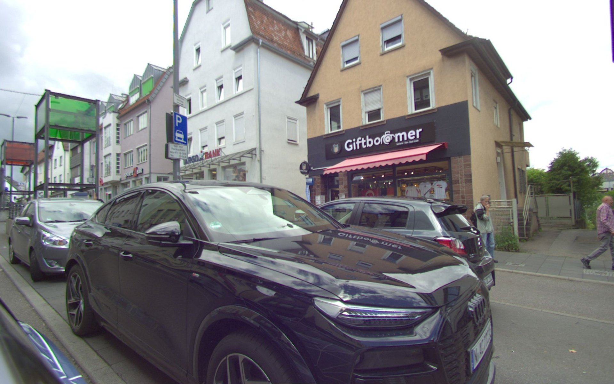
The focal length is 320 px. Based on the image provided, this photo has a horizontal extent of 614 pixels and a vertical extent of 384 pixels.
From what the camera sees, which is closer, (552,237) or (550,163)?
(552,237)

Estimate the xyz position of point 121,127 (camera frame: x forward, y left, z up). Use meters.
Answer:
(32.98, 18.74, 6.39)

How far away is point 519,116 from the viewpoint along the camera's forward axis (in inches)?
754

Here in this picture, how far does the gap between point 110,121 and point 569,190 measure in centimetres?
3956

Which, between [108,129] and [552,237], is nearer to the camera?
[552,237]

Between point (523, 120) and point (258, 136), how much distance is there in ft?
53.8

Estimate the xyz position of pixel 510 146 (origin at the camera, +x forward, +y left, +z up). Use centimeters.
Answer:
(1617, -1055, 217)

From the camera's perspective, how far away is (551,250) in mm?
9719

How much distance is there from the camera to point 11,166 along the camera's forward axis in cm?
2450

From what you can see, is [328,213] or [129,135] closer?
[328,213]

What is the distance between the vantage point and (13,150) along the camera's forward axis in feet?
74.9

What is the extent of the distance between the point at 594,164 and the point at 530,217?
19.1m

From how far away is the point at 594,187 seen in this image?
25196mm

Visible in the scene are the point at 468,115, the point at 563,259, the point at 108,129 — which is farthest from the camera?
the point at 108,129

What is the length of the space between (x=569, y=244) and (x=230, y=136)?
1704 cm

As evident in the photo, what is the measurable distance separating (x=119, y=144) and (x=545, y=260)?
3584cm

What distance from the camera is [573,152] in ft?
71.6

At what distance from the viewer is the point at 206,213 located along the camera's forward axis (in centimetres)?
449

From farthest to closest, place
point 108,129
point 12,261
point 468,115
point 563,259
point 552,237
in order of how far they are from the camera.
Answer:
1. point 108,129
2. point 552,237
3. point 468,115
4. point 563,259
5. point 12,261

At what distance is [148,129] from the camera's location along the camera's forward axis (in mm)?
28261

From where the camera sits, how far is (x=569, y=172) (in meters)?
21.1

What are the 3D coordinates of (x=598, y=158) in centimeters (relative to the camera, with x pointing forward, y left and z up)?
(2508, -2326, 250)

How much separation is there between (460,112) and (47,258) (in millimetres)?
11877
